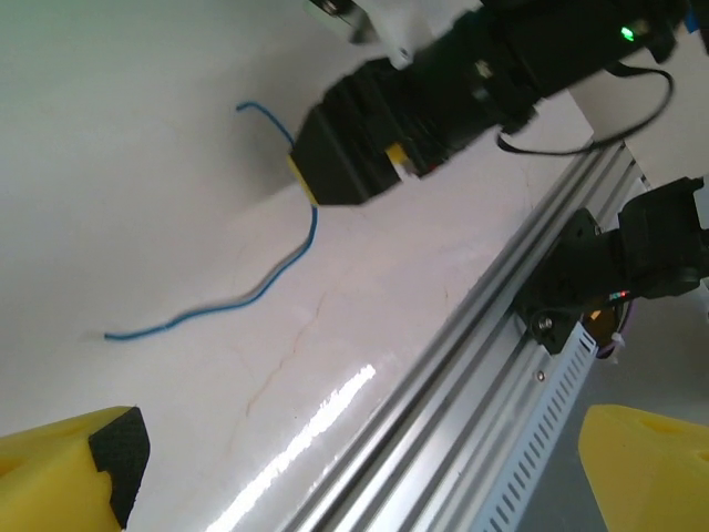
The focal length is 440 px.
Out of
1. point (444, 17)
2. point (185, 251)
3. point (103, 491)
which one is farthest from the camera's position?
point (444, 17)

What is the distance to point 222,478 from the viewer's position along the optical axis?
0.244m

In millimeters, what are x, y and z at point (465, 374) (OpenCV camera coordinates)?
(92, 90, 361)

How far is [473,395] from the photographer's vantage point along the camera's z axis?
35.9 centimetres

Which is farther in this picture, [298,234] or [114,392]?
[298,234]

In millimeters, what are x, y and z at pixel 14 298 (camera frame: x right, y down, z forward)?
(-170, 17, 216)

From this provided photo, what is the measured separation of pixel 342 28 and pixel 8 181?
19.6cm

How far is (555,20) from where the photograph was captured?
0.179 meters

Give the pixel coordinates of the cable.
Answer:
(266, 288)

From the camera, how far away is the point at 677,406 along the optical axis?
0.531m

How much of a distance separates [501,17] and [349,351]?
0.219 metres

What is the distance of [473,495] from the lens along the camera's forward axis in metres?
0.331

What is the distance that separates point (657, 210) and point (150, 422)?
1.361ft

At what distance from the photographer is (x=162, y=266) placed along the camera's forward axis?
257mm

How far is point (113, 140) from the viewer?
0.855ft

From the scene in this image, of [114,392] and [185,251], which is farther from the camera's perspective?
[185,251]

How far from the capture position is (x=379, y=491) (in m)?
0.292

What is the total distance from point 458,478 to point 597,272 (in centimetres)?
23.3
